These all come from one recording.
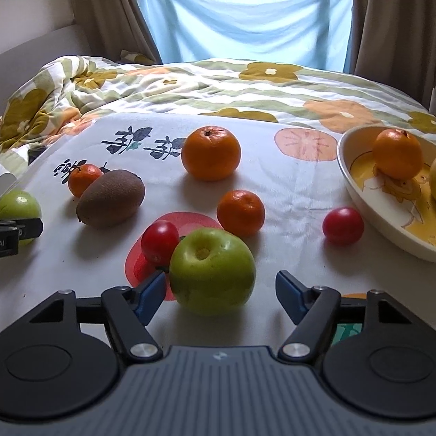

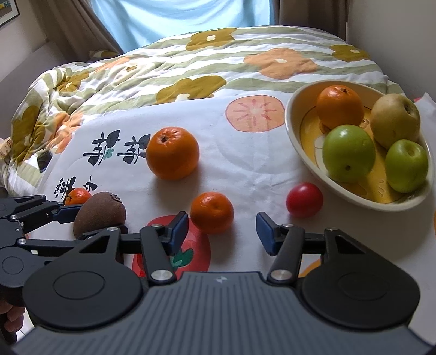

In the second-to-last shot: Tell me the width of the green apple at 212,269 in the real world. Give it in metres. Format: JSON {"estimate_m": 0.044}
